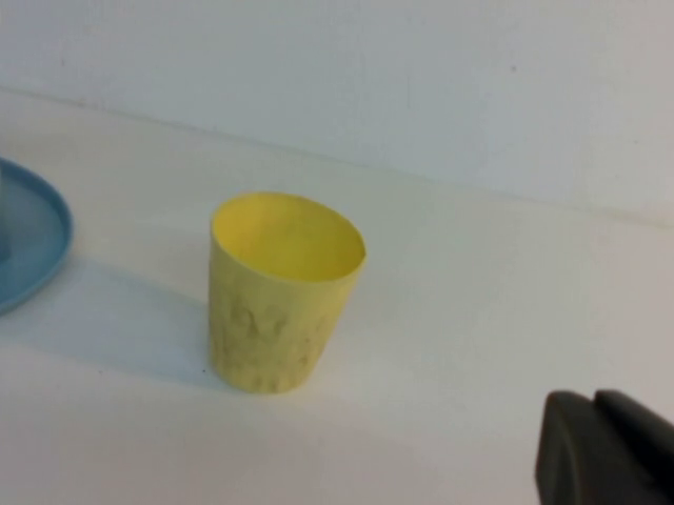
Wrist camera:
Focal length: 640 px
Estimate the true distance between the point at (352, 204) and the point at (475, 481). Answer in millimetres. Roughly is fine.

264

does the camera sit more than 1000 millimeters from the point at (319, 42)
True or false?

False.

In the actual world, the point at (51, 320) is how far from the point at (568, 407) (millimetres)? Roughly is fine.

305

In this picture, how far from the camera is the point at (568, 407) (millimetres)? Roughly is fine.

107

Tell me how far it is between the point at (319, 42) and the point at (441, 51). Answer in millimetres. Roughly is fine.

103

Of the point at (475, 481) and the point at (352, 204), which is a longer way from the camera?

point at (352, 204)

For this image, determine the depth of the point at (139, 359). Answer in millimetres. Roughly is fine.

338

